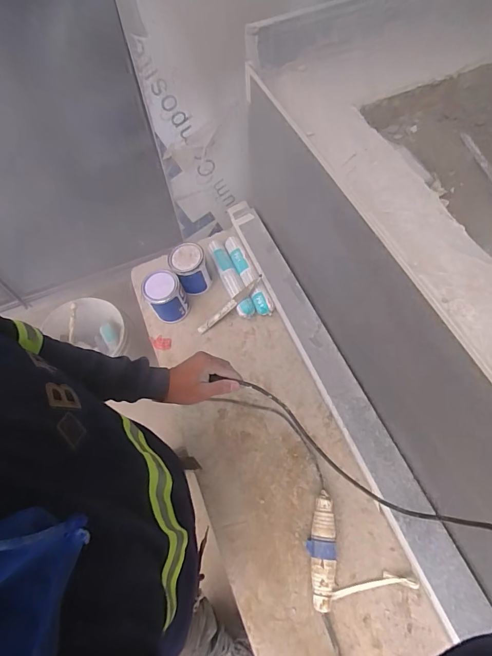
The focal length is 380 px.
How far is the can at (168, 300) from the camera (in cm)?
102.8
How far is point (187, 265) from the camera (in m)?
1.007
